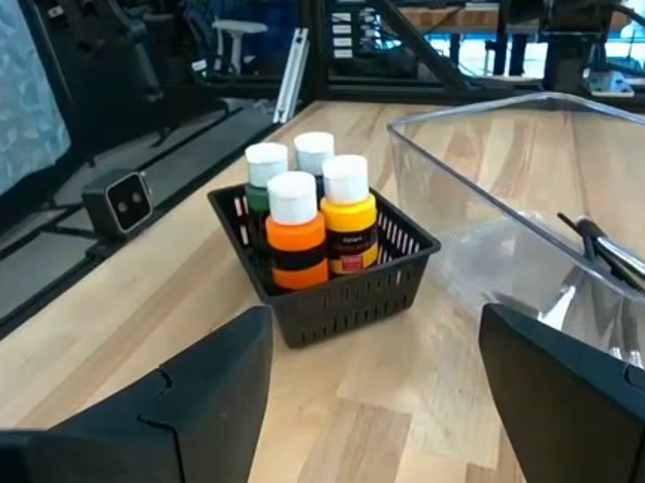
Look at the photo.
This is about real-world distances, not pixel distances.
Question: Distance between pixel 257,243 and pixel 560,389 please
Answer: 10.5 inches

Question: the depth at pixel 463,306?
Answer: 12.7 inches

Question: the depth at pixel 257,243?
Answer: 12.9 inches

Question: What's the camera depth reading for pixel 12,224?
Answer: 84.3 inches

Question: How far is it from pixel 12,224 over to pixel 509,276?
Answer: 93.0 inches

